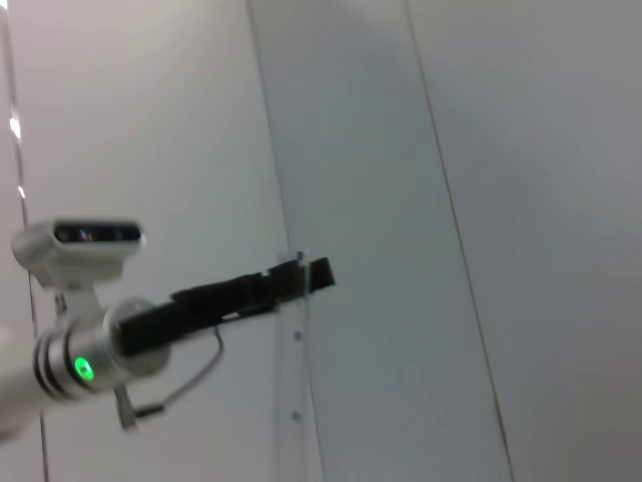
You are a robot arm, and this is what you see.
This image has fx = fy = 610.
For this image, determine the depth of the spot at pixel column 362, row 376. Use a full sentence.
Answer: From the viewpoint of this photo, the spot at pixel column 362, row 376 is 88.6 centimetres away.
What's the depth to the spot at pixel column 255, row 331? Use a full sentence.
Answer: In camera coordinates, the spot at pixel column 255, row 331 has a depth of 97.5 centimetres.
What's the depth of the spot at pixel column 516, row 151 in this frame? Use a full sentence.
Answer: From the viewpoint of this photo, the spot at pixel column 516, row 151 is 65.0 centimetres away.
